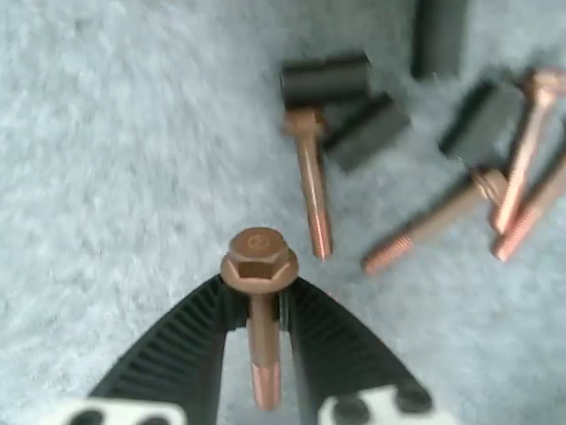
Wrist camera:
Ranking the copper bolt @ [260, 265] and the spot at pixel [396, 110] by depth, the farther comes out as the spot at pixel [396, 110].
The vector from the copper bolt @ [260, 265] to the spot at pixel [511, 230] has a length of 14.1 centimetres.
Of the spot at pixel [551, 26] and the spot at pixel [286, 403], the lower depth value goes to the spot at pixel [551, 26].
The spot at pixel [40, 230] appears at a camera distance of 19.5 centimetres.
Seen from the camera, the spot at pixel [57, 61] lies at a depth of 16.7 centimetres.
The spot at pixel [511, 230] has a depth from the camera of 19.3 centimetres.
